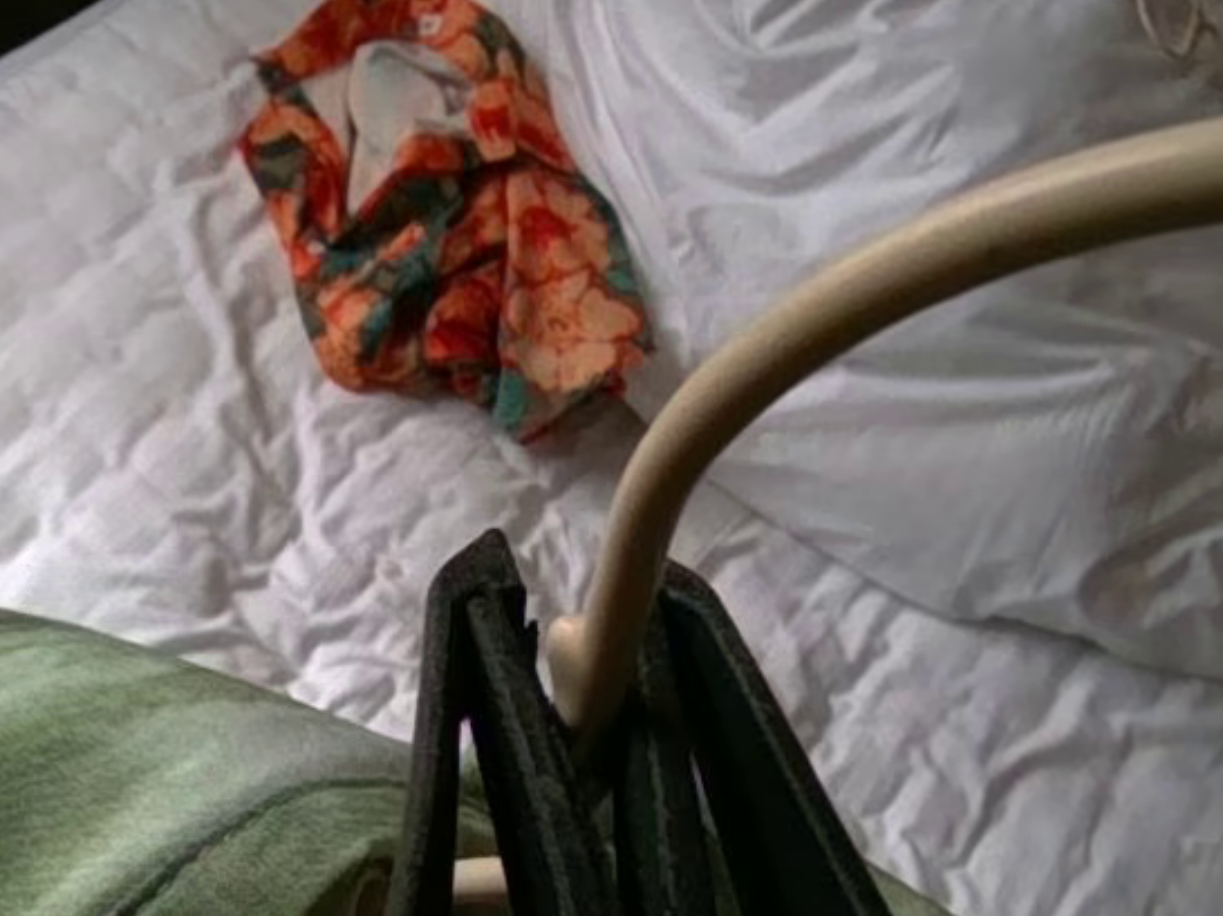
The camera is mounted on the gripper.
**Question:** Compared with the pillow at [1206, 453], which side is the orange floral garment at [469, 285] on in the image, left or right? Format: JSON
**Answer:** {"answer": "left"}

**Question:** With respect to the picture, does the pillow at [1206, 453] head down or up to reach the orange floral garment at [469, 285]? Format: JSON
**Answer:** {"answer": "up"}

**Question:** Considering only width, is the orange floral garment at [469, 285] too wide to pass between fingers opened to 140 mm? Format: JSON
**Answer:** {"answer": true}

